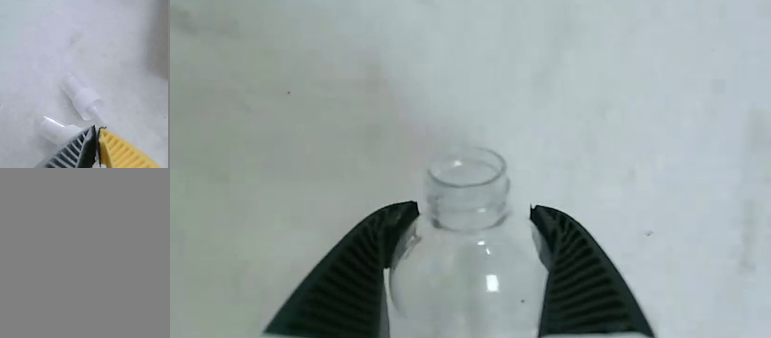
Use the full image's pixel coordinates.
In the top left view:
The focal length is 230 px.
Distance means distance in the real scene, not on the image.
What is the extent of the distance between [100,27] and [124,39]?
0.113ft

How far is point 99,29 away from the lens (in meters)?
0.25

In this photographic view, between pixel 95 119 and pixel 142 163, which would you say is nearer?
pixel 142 163

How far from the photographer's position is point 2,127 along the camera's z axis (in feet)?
0.70

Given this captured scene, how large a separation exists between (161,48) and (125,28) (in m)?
0.05

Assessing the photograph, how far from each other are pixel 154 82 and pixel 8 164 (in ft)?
0.46

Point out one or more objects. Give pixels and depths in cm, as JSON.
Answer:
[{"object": "table", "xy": [11, 33], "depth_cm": 28.3}]

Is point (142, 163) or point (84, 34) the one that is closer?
point (142, 163)

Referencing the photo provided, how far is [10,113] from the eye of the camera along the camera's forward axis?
0.720 ft

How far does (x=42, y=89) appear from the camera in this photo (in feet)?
0.74

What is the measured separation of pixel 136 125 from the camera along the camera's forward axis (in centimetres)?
18.1

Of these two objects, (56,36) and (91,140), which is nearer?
(91,140)

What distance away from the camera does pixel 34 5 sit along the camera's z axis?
0.30 m

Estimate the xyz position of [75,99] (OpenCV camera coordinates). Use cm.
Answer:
(-0.7, 1.3, 19.9)

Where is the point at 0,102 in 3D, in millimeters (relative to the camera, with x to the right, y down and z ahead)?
(-79, 18, 229)

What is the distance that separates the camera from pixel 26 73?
0.24m

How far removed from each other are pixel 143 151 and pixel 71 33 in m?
0.15

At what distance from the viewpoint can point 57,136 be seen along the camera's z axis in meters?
0.18
